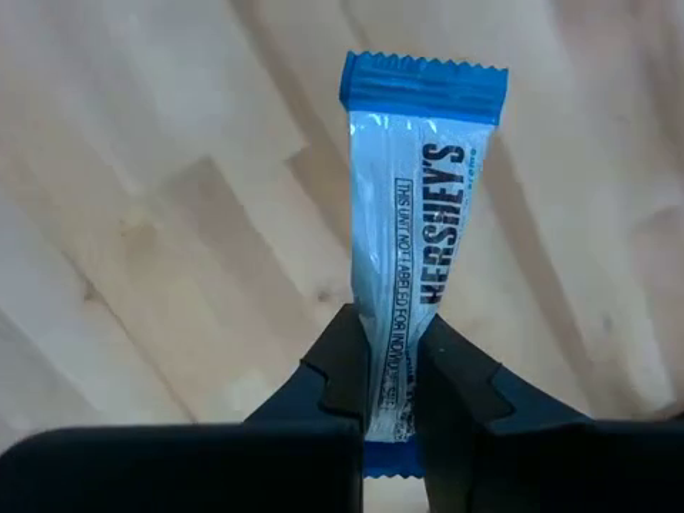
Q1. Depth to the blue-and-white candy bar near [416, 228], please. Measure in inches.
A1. 3.4 inches

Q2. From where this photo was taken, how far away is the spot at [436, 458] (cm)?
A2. 7.7 centimetres

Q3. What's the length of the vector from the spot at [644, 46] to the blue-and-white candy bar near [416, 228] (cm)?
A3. 22.0 centimetres

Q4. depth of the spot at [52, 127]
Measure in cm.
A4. 21.3 centimetres

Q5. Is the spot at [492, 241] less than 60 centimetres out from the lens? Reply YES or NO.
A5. YES

